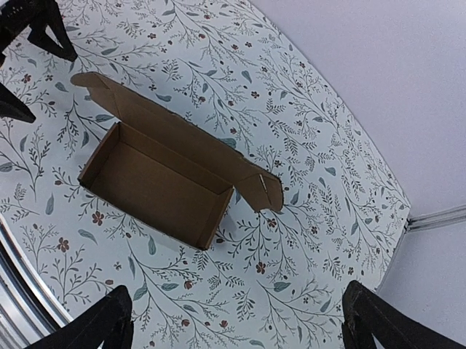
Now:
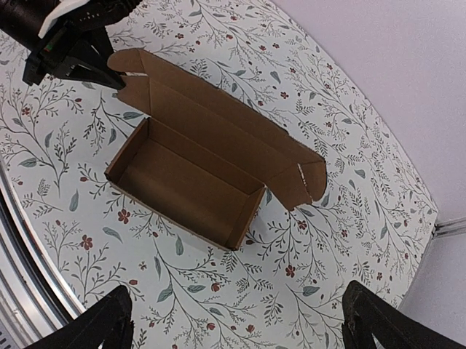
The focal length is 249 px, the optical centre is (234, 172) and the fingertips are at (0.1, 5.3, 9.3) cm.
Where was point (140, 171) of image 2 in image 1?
[112, 175]
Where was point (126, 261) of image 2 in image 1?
[101, 262]
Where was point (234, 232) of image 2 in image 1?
[204, 232]
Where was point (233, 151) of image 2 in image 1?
[200, 155]
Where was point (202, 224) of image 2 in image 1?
[173, 225]
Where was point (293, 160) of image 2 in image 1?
[255, 171]
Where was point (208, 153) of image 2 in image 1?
[177, 155]
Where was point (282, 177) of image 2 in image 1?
[248, 183]
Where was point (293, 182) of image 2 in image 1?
[256, 188]
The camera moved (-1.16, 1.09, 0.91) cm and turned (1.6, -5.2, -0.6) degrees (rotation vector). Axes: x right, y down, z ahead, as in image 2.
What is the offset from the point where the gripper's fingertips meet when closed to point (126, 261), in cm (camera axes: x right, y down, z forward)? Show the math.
In image 1: (101, 262)
Lens distortion: too large to triangulate
Depth ≈ 28.5 cm
Right of the camera ≈ -13.8 cm
Down from the camera ≈ 11.4 cm
From the fingertips = (right, down, depth) - fingertips = (-13.8, 11.4, 28.5) - (0.1, 5.3, 9.3) = (-13.9, 6.1, 19.2) cm
Would the fingertips close on that exact spot? no
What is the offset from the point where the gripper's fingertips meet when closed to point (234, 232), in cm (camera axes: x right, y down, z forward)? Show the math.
In image 1: (204, 232)
Lens distortion: small
With the camera's turn undone = (204, 232) rotated by (-1.6, 5.2, 0.6) degrees = (226, 239)
Disparity in x = 226 - 234 = -8 px, too small to triangulate
Depth ≈ 32.6 cm
Right of the camera = (x - centre x) · depth / focal length = (234 - 234) · 32.6 / 249 = 0.0 cm
Down from the camera = (y - centre y) · depth / focal length = (232 - 172) · 32.6 / 249 = 7.9 cm
From the fingertips = (right, down, depth) - fingertips = (0.0, 7.9, 32.6) - (0.1, 5.3, 9.3) = (-0.1, 2.6, 23.3) cm
Would the fingertips close on that exact spot? no
